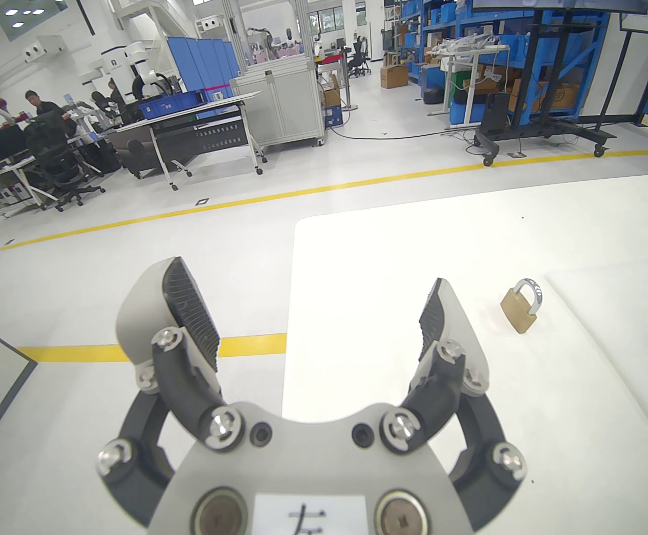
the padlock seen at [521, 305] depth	26.7cm
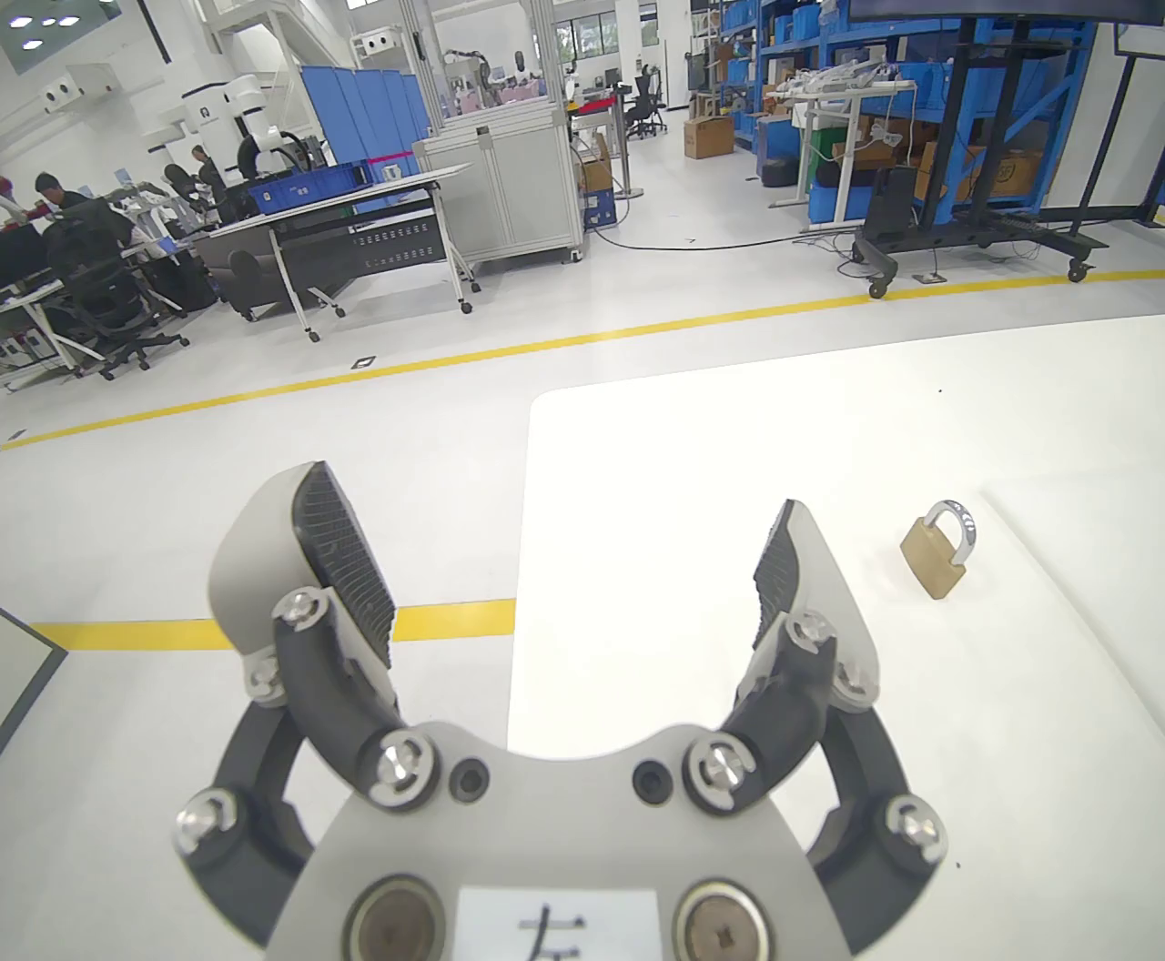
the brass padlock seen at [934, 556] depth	26.9cm
